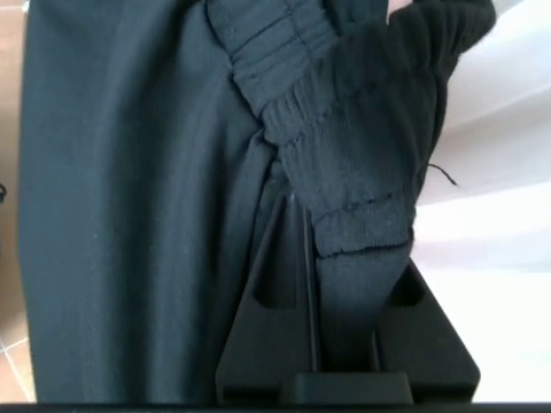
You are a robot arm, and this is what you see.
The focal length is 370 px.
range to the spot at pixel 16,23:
1.002 meters
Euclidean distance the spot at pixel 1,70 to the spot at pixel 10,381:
0.775 meters
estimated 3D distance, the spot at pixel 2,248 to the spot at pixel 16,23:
0.595 meters
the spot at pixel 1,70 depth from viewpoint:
0.970 meters
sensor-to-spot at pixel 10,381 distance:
0.903 meters
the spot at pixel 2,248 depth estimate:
0.914 meters
